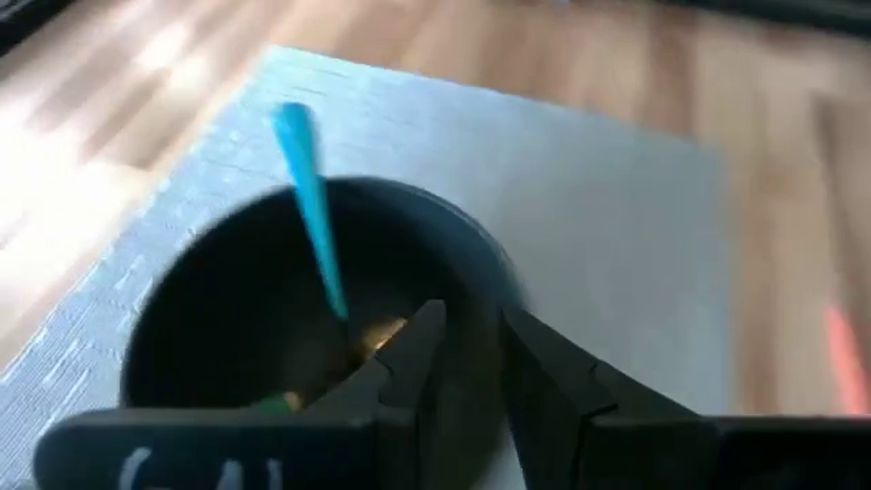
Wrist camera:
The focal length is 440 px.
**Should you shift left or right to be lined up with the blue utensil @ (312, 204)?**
left

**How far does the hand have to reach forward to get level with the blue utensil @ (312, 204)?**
8.9 cm

